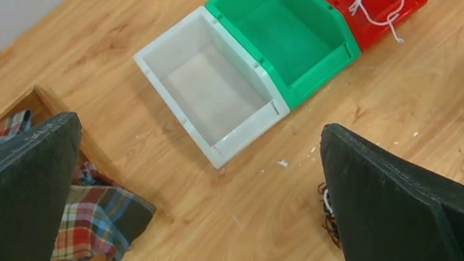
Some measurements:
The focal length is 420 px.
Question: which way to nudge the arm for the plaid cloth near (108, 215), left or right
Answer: Left.

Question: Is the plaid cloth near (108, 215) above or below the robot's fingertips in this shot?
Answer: Below.

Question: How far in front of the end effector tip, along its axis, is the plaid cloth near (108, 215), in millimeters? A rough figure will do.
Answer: 90 millimeters.

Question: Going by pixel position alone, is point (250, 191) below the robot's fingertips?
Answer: Yes.

